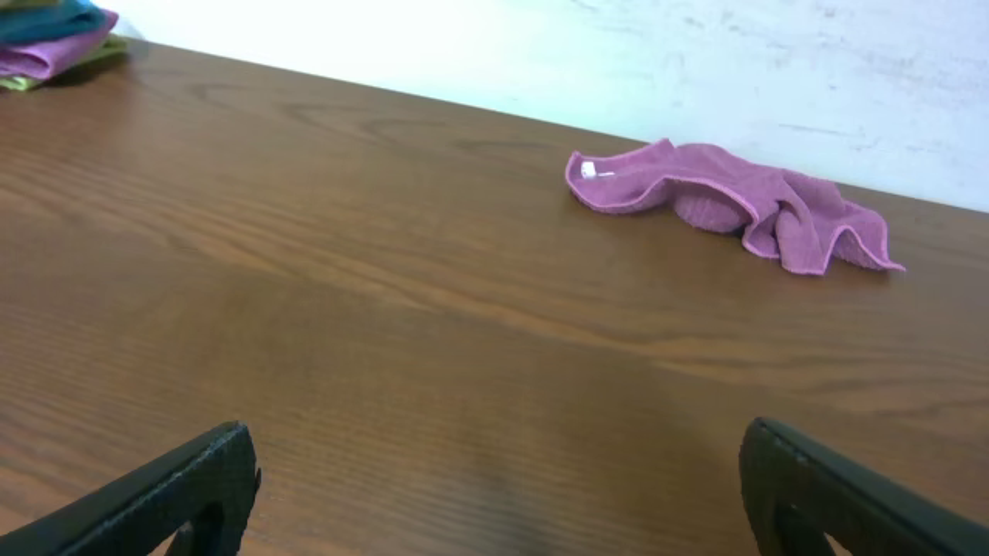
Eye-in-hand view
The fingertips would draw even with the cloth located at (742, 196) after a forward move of 346 mm.
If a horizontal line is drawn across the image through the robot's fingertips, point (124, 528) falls below it.
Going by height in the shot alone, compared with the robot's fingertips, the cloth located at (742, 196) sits higher.
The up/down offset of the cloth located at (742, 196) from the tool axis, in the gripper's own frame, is 45 mm down.
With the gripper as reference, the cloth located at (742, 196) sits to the right.
